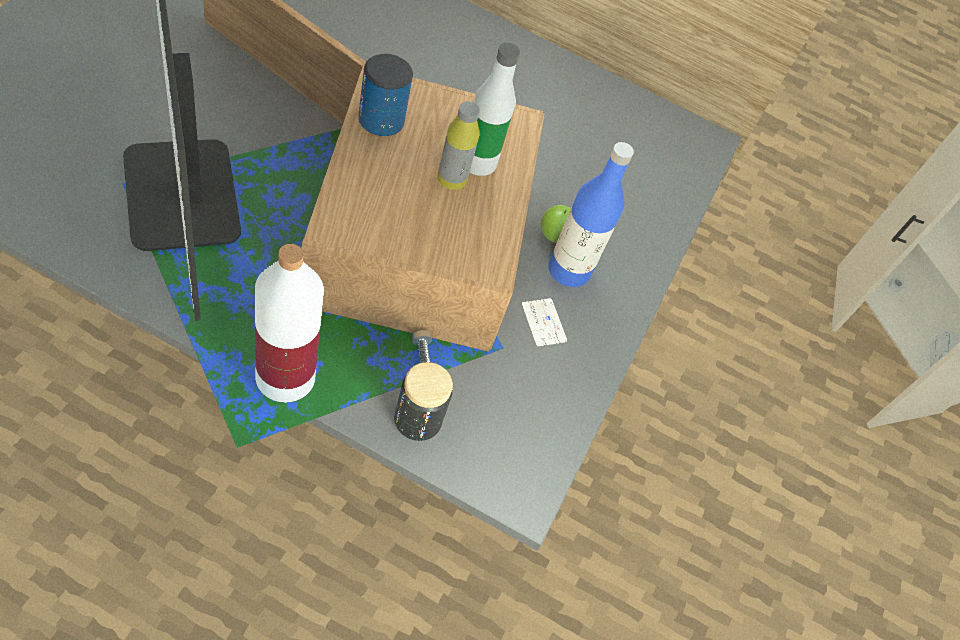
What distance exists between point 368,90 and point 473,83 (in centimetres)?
45.1

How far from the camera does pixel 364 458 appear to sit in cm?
239.8

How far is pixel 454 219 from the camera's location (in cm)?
147.2

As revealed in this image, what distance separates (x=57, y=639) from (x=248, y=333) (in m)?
1.012

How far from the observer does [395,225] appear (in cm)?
144.5

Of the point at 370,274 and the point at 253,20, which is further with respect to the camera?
the point at 253,20

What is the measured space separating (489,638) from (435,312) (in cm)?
104.4

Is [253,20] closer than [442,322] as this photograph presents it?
No

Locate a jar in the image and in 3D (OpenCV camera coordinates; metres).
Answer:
(423, 401), at (-0.078, 0.113, 1.345)

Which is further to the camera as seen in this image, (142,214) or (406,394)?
(142,214)

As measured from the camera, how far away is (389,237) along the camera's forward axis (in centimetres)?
143.1

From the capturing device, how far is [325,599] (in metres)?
2.196

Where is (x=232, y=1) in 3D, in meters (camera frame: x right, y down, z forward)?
(-0.439, -0.564, 1.726)

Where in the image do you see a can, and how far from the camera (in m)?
(385, 94), 1.455 m

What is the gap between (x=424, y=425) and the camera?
139.6cm

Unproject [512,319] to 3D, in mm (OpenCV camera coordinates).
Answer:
(53, -1, 1593)

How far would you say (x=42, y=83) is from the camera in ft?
5.492

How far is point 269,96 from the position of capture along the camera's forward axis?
5.761 feet

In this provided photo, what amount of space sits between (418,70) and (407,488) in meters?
1.028
